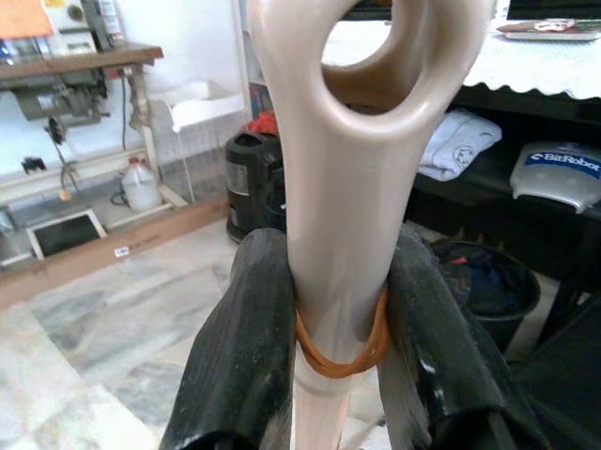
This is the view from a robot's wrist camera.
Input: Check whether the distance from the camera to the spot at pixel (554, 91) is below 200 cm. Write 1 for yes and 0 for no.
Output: 1
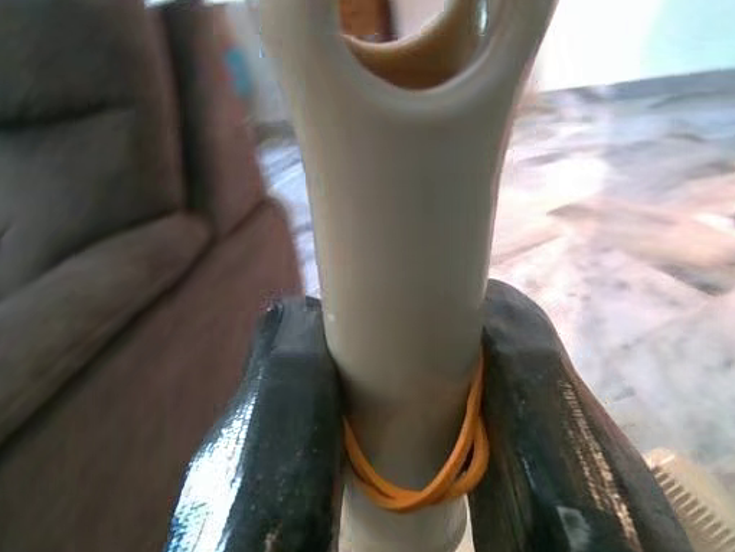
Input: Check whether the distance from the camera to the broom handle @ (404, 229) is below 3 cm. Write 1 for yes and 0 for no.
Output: 0
